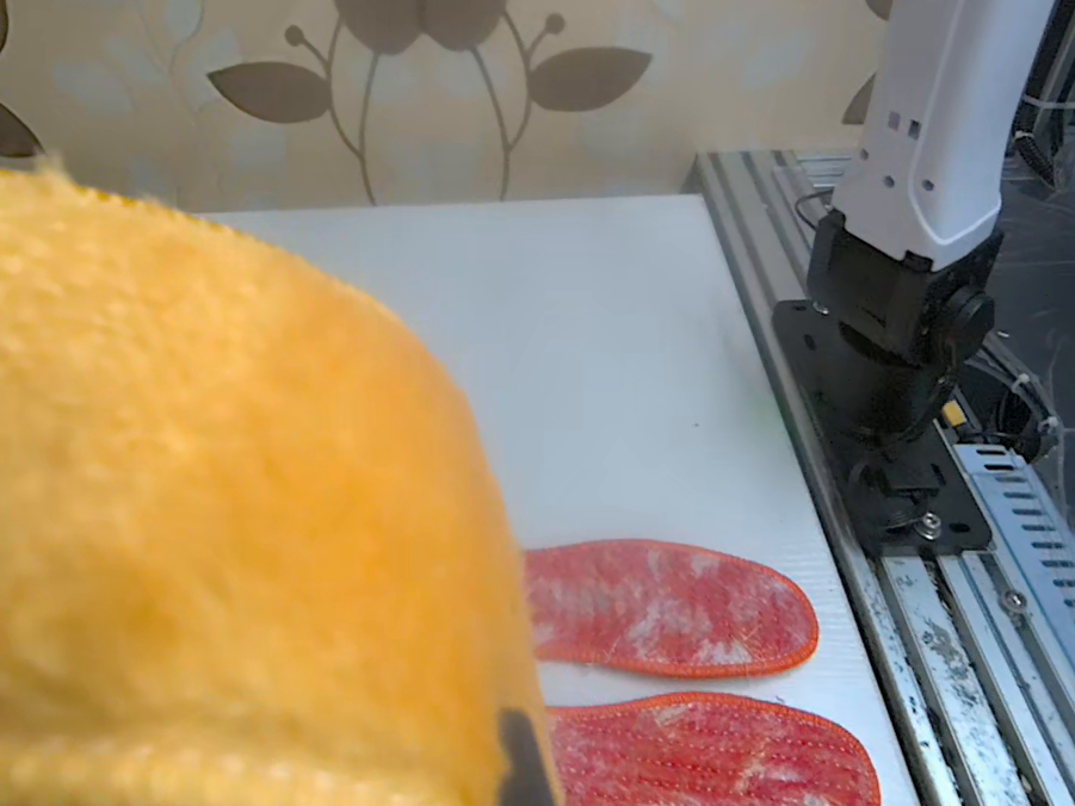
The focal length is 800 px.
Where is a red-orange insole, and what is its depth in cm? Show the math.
Pixel: (638, 606)
Edge pixels: (663, 675), (678, 544)
Size in pixels = √((678 − 663)² + (675 − 544)²) = 132 px
True size ≈ 7.0 cm
Distance from the camera = focal length × true size ÷ size in pixels = 800 × 7.0 ÷ 132 = 42.4 cm
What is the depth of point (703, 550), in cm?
45.3
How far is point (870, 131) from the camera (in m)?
0.38
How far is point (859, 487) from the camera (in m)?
0.47
